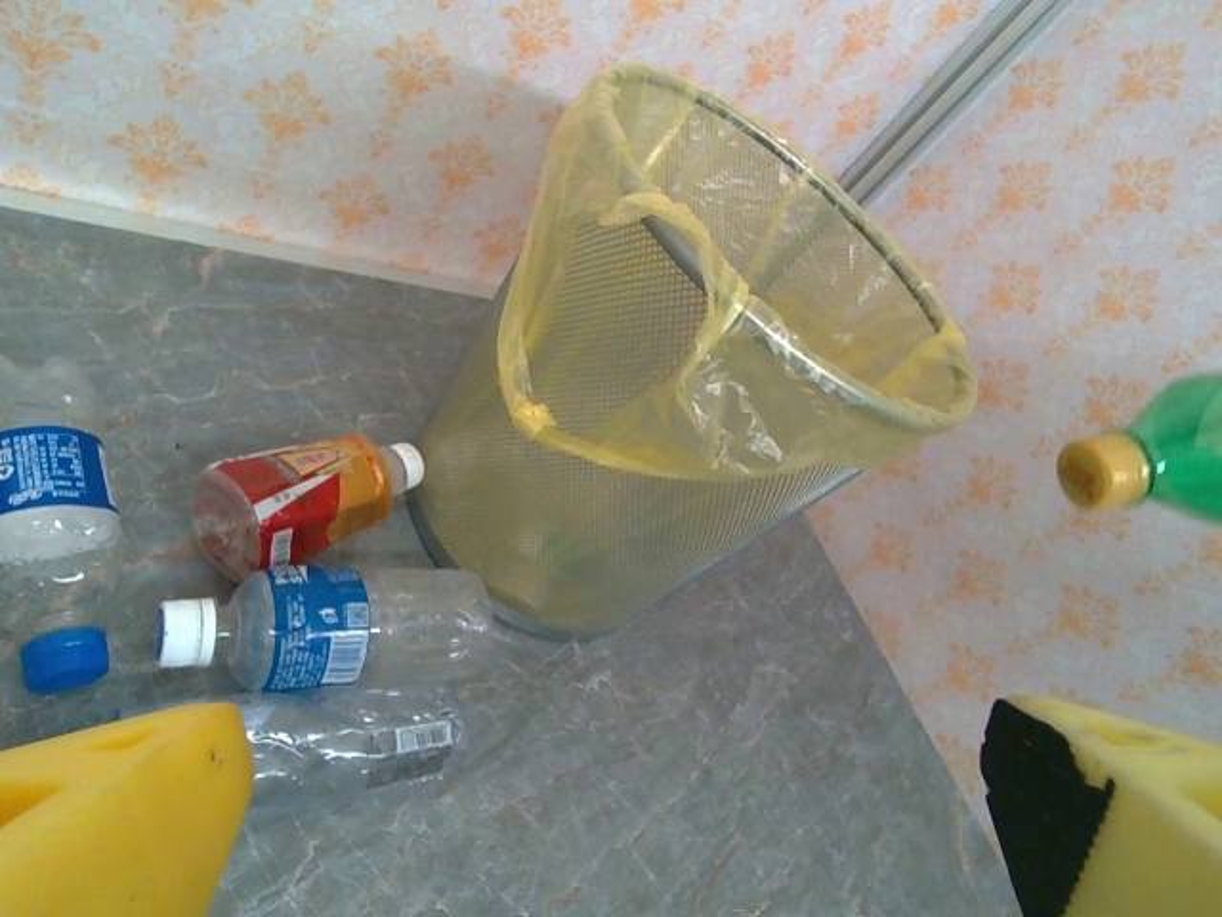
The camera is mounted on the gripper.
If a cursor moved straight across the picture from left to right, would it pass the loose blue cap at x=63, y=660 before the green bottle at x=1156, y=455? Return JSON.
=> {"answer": "yes"}
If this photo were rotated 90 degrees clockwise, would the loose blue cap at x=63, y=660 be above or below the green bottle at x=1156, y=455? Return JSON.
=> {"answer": "above"}
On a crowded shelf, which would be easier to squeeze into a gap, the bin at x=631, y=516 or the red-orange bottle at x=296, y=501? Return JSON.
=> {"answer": "the red-orange bottle"}
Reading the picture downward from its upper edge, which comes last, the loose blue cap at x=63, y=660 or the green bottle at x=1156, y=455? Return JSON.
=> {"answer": "the loose blue cap"}
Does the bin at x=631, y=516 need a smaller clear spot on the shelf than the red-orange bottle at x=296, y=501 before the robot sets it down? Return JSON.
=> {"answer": "no"}
